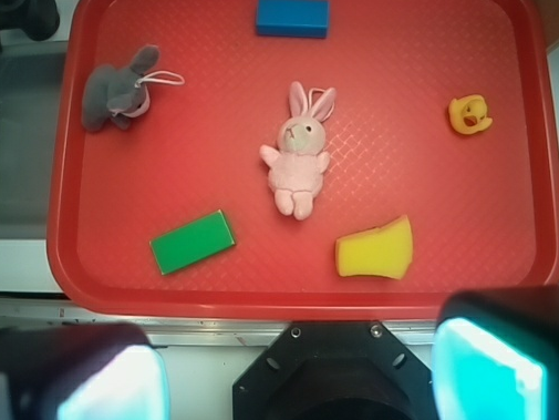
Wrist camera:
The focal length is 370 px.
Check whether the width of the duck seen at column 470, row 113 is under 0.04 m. yep
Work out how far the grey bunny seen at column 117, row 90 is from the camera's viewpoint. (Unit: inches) 10.5 in
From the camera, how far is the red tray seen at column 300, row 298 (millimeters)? 272 mm
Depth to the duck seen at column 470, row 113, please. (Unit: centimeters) 28.1 cm
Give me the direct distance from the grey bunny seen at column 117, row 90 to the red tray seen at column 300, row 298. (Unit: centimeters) 20.7 cm
